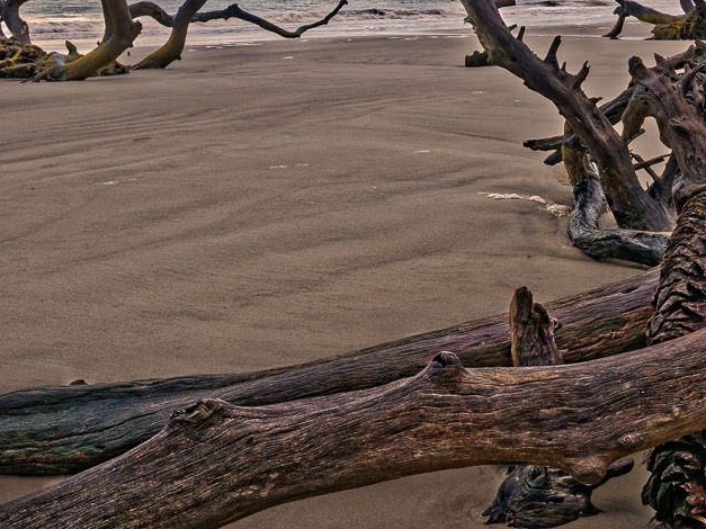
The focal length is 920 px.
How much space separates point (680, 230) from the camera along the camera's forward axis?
7.46 feet

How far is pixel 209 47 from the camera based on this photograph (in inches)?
783

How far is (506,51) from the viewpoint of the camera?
4.70 meters

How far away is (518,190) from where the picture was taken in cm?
589

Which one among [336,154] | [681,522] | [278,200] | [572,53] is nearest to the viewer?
[681,522]

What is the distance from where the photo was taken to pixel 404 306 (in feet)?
12.9

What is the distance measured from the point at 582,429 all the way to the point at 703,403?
0.88 ft

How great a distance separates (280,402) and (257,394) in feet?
0.21

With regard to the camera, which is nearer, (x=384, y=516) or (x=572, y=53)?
(x=384, y=516)

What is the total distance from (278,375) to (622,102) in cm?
334

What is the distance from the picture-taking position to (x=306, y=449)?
5.40ft

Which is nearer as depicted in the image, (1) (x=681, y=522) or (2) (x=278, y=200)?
(1) (x=681, y=522)

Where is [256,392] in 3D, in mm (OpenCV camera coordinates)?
(-239, 320, 2450)

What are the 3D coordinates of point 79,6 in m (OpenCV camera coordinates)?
(-13.50, -12.93, 46.59)

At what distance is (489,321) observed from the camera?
2519mm

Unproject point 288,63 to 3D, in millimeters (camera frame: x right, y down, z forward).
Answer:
(-1049, -3337, 15187)

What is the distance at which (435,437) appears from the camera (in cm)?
163

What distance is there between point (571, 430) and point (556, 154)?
4.14 meters

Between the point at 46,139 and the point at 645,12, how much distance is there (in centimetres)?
1194

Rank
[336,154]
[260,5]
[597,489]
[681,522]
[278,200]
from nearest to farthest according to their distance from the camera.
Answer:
[681,522] → [597,489] → [278,200] → [336,154] → [260,5]

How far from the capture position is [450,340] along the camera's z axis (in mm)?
2428

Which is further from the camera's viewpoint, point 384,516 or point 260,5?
point 260,5

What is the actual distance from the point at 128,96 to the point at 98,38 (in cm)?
1421
